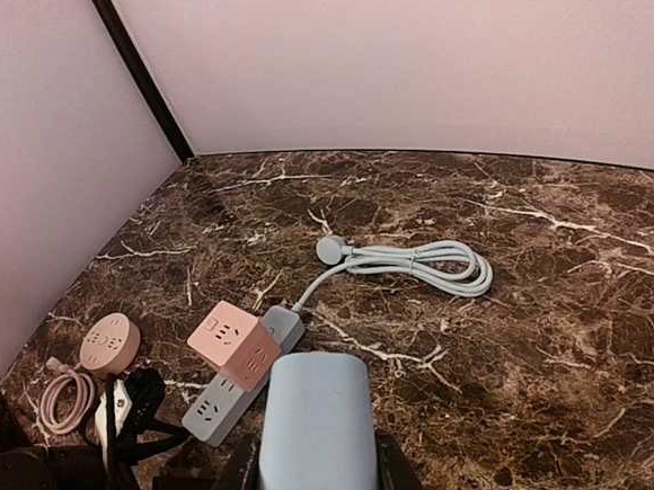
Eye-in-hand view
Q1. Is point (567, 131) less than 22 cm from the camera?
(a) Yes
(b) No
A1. b

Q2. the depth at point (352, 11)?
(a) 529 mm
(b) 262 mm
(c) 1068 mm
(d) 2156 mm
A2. a

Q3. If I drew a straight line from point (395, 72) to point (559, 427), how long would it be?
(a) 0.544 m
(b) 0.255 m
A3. a

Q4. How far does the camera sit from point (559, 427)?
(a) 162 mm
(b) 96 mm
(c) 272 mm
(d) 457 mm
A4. c

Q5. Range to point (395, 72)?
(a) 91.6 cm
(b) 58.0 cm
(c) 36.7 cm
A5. b

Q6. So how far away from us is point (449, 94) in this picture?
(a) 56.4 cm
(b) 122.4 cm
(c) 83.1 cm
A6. a

